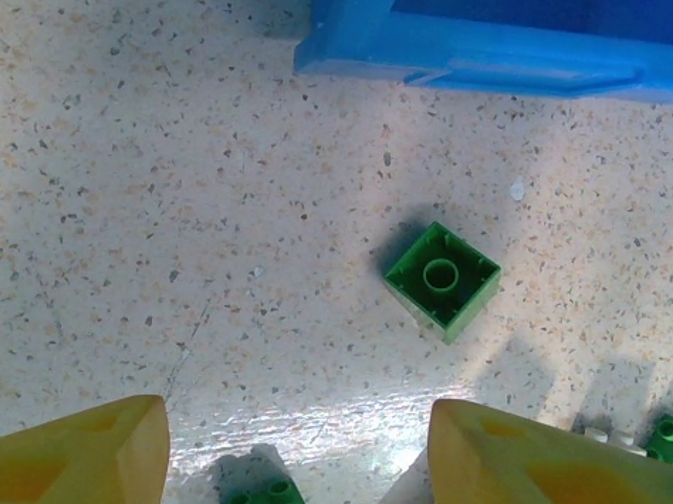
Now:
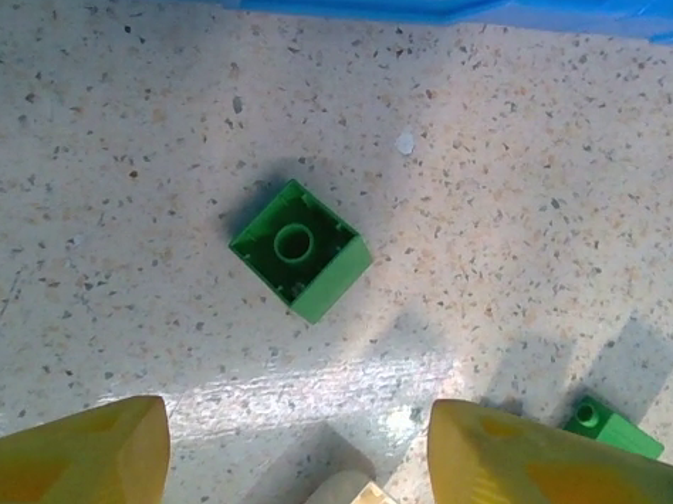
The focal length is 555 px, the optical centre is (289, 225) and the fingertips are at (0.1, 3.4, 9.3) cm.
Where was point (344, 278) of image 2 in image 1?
[479, 305]
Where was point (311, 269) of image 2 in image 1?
[460, 297]
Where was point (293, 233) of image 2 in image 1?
[439, 267]
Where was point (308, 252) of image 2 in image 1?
[455, 283]
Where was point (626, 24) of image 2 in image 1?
out of view
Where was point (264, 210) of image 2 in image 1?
[412, 247]
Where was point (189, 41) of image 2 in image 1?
[352, 107]
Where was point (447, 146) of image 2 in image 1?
[550, 194]
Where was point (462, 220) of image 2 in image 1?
[561, 256]
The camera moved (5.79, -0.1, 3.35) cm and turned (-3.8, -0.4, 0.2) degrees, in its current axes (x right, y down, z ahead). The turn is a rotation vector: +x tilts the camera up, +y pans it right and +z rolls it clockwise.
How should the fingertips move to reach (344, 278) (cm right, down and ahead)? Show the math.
Same point in image 1: (479, 305)
Lens distortion: small
Corrected for the turn = (479, 305) rotated by (3.8, 0.4, -0.2) degrees = (482, 267)
Shift in x = 482 − 344 = 138 px
Pixels from centre = 482 − 289 = 193 px
Depth = (focal length × move right − pixels from centre × move ahead) ÷ shift = (555 × 5.79 − 193 × 3.35) ÷ 138 = (3213.45 − 646.55) ÷ 138 = 2566.9 ÷ 138 = 18.6 cm
Right of the camera = (x − centre x) × depth ÷ focal length = (344 − 289) × 18.6 ÷ 555 = 1.8 cm
Down from the camera = (y − centre y) × depth ÷ focal length = (278 − 225) × 18.6 ÷ 555 = 1.8 cm
Offset = (right, down, depth) − fingertips = (1.8, 1.8, 18.6) − (0.1, 3.4, 9.3) = (1.7, -1.6, 9.3) cm
Between the fingers? no
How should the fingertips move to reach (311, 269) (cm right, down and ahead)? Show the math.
Same point in image 1: (460, 297)
Lens distortion: small
Corrected for the turn = (460, 297) rotated by (3.8, 0.4, -0.2) degrees = (463, 259)
Shift in x = 463 − 311 = 152 px
Pixels from centre = 463 − 289 = 174 px
Depth = (focal length × move right − pixels from centre × move ahead) ÷ shift = (555 × 5.79 − 174 × 3.35) ÷ 152 = (3213.45 − 582.9) ÷ 152 = 2630.55 ÷ 152 = 17.3 cm
Right of the camera = (x − centre x) × depth ÷ focal length = (311 − 289) × 17.3 ÷ 555 = 0.7 cm
Down from the camera = (y − centre y) × depth ÷ focal length = (269 − 225) × 17.3 ÷ 555 = 1.4 cm
Offset = (right, down, depth) − fingertips = (0.7, 1.4, 17.3) − (0.1, 3.4, 9.3) = (0.6, -2.0, 8.0) cm
Between the fingers? no
